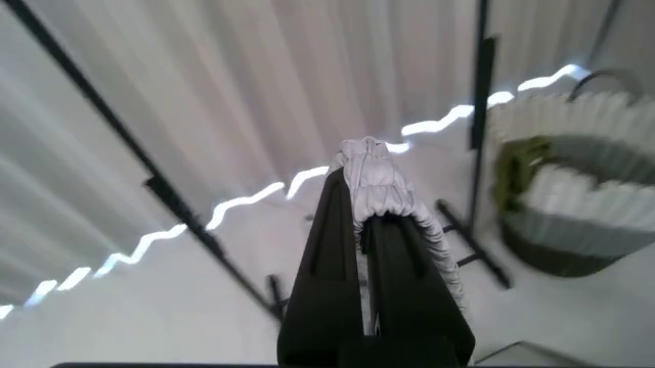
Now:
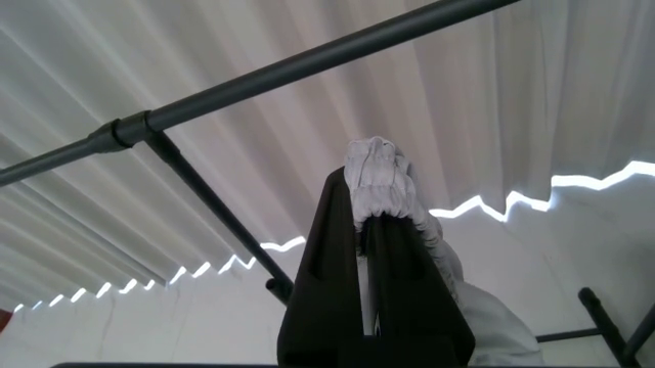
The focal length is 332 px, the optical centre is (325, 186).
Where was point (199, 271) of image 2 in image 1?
[69, 281]
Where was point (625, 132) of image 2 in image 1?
[443, 80]
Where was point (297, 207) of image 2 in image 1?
[181, 179]
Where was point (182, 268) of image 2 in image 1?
[46, 281]
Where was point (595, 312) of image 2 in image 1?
[446, 214]
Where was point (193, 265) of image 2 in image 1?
[59, 275]
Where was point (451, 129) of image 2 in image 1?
[316, 82]
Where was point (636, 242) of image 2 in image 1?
[464, 162]
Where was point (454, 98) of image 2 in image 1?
[314, 51]
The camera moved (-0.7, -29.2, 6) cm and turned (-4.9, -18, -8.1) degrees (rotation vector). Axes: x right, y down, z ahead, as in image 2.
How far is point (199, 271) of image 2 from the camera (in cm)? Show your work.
Match in image 1: (69, 281)
Lens distortion: small
Without the rotation = (69, 281) rotated by (4.9, 18, 8.1) degrees = (202, 214)
Disparity in y = 214 − 271 = -57 px
Pixels from centre = 214 − 186 = 28 px
Depth = (focal length × move down − pixels from centre × move ahead) / disparity = (332 × (-29.2) − 28 × 6) / (-57) = (-9694.4 − 168) / (-57) = -9862.4 / (-57) = 173.0 cm
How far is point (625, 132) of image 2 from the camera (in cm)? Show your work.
Match in image 1: (443, 80)
Lens distortion: small
Without the rotation = (443, 80) rotated by (4.9, 18, 8.1) degrees = (608, 53)
Disparity in y = 53 − 132 = -79 px
Pixels from centre = 53 − 186 = -133 px
Depth = (focal length × move down − pixels from centre × move ahead) / disparity = (332 × (-29.2) − (-133) × 6) / (-79) = (-9694.4 − (-798)) / (-79) = -8896.4 / (-79) = 112.6 cm
